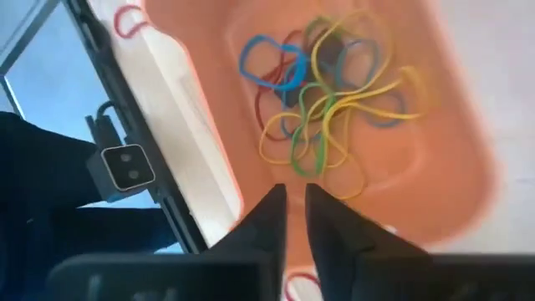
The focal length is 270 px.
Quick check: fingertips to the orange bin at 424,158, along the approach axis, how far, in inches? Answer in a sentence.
Measured along the approach axis, the fingertips are short of the orange bin at 424,158 by 3.3 inches.
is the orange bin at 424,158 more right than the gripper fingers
Yes.
